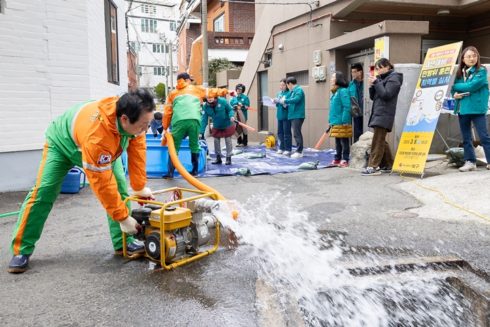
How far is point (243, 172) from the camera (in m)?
8.66
